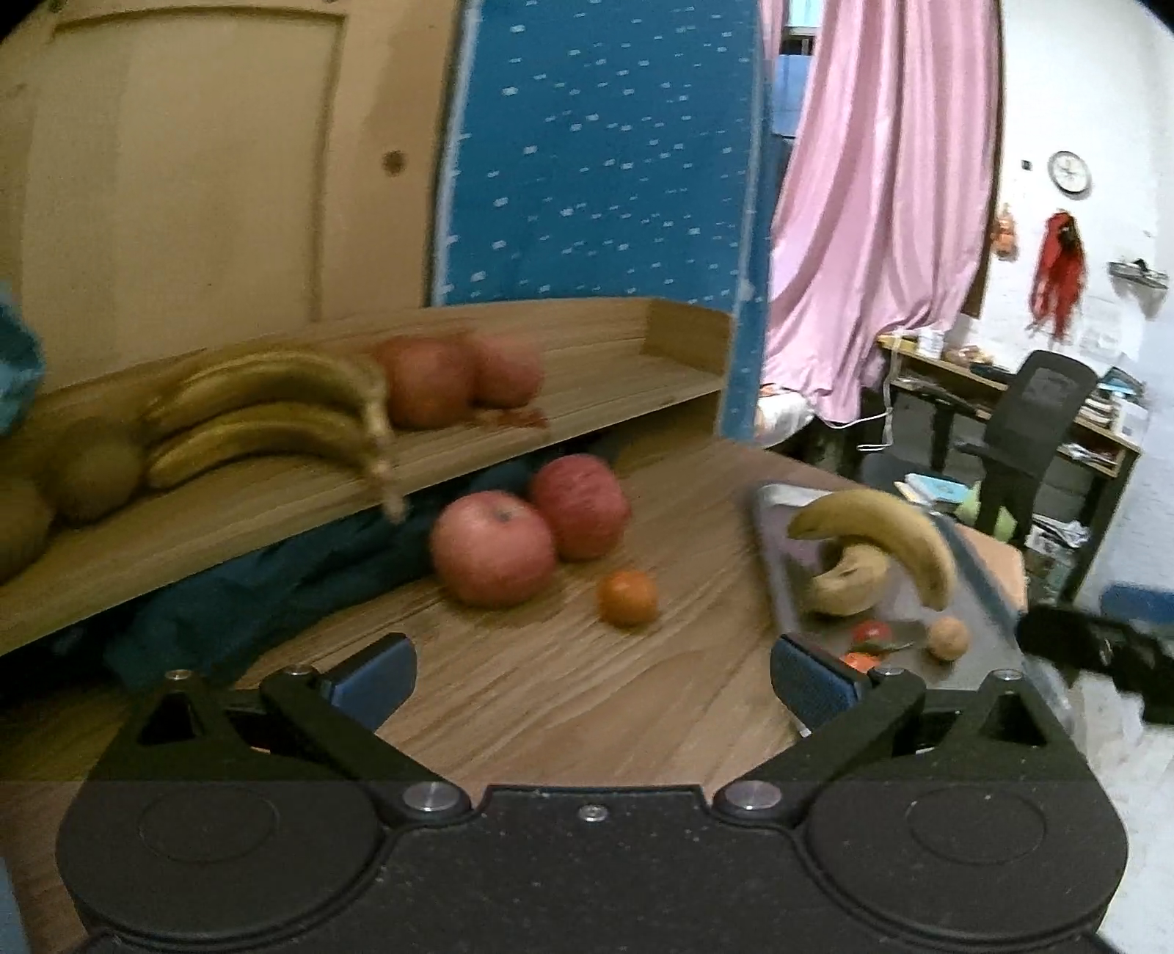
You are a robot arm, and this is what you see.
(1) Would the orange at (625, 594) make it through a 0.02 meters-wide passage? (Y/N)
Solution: N
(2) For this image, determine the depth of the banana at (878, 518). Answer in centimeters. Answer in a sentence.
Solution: Along the camera's viewing axis, the banana at (878, 518) is 32.8 centimeters out.
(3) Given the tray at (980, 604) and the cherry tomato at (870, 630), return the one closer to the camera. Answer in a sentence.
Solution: Of the two, the tray at (980, 604) and the cherry tomato at (870, 630), the one nearest the camera is the cherry tomato.
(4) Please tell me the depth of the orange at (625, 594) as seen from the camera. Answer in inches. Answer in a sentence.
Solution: In camera coordinates, the orange at (625, 594) has a depth of 11.3 inches.
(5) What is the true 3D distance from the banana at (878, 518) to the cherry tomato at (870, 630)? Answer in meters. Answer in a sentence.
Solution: Taking depth into account, the banana at (878, 518) and the cherry tomato at (870, 630) are 0.089 meters apart.
